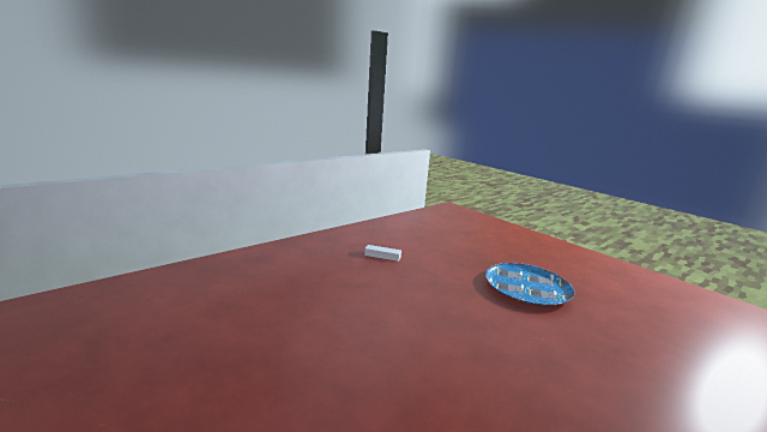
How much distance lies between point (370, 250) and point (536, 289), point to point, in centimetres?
29.7
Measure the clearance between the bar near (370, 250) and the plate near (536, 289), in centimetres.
15.8
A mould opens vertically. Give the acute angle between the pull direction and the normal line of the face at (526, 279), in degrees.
0
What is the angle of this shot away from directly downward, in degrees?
71
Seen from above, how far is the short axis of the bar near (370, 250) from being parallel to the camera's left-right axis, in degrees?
76
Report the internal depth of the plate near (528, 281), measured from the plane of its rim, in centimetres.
0.9
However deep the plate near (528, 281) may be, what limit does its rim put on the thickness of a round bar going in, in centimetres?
14.0
